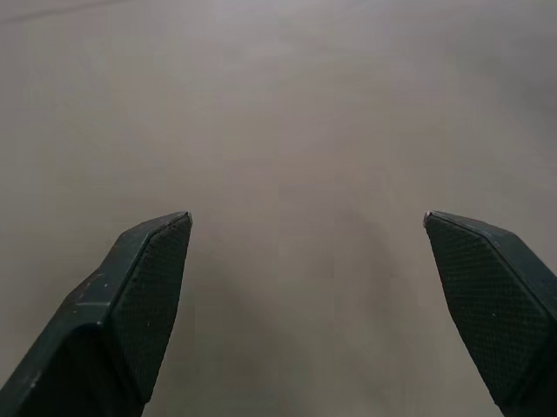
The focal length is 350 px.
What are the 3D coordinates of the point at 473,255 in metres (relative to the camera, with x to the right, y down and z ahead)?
(0.043, 0.010, 0.075)

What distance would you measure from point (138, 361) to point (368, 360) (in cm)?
6.4

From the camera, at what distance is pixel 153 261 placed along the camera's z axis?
0.233 ft

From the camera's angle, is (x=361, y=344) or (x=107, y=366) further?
(x=361, y=344)

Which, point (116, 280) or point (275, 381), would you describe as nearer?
point (116, 280)

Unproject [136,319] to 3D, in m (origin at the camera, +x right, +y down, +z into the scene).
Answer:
(-0.026, 0.020, 0.063)

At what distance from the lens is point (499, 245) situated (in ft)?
0.22

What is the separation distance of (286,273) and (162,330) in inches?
1.84

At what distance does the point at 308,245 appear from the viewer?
4.63 inches

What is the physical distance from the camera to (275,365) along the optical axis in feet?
0.30

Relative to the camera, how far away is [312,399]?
0.09 meters

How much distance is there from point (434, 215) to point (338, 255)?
34 millimetres

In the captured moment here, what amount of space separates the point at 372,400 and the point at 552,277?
54 millimetres

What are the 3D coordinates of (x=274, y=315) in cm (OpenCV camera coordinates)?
(-0.1, 3.2, 10.2)

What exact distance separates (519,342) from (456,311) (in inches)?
0.86

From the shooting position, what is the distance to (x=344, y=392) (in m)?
0.09

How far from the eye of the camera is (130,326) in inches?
2.38

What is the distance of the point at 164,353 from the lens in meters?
0.07

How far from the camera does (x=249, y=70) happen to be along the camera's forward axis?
0.549ft

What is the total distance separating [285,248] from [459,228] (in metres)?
0.06

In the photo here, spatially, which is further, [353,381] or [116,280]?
[353,381]
